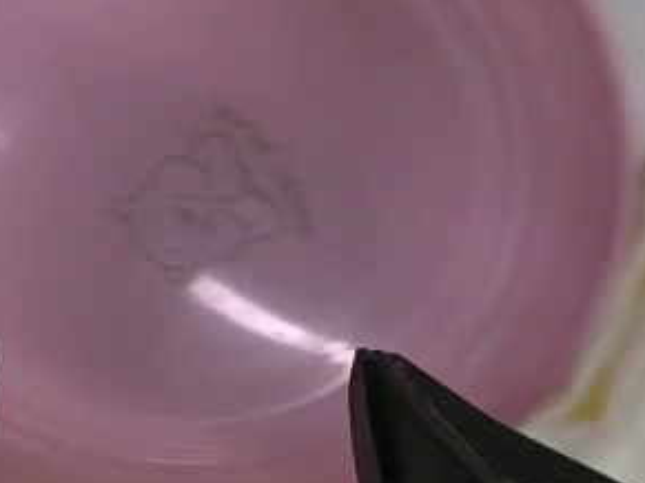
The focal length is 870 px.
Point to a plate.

[200, 151]

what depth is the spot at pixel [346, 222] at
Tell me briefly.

Its depth is about 23.3 centimetres.

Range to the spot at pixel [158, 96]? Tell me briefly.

20.9 centimetres from the camera.

